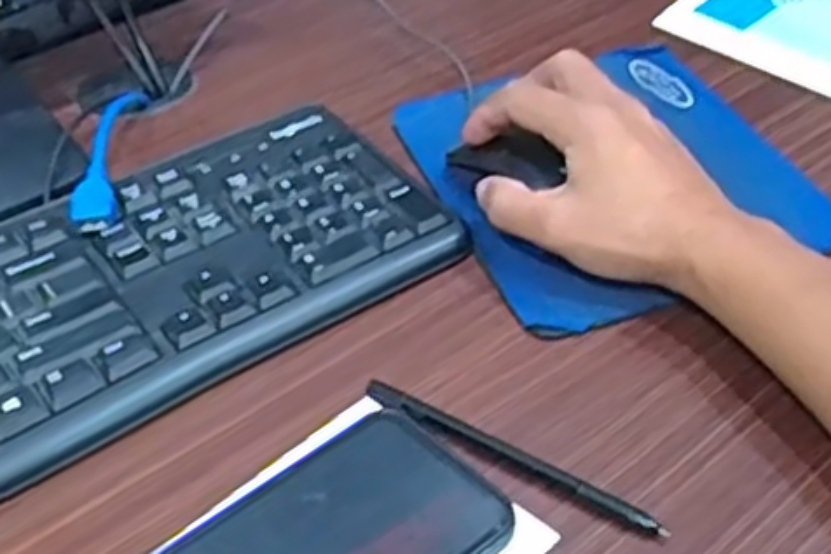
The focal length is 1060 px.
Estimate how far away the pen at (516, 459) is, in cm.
41.3
